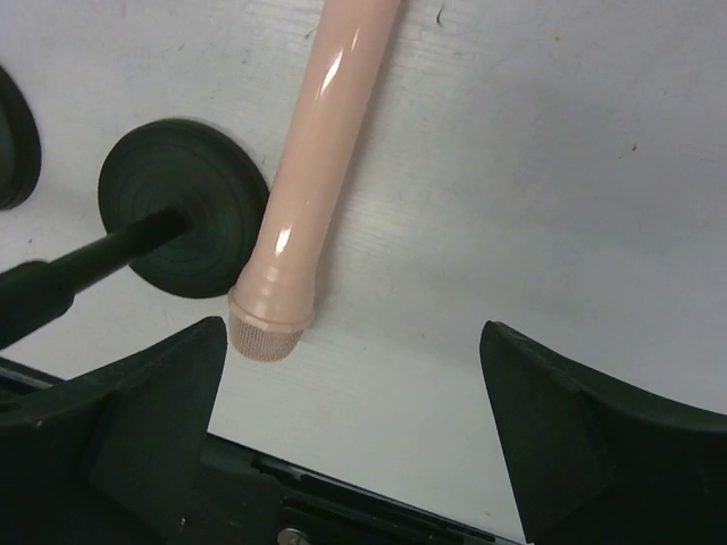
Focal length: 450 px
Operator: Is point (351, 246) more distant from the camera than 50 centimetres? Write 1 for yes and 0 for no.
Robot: 0
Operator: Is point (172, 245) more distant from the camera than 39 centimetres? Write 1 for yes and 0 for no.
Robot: 0
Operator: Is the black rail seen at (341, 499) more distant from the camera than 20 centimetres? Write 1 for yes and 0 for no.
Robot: 1
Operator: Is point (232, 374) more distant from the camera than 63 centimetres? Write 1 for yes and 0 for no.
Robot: 0
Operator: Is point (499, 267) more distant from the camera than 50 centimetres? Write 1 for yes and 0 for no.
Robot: 0
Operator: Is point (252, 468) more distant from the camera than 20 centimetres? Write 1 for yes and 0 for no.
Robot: 1
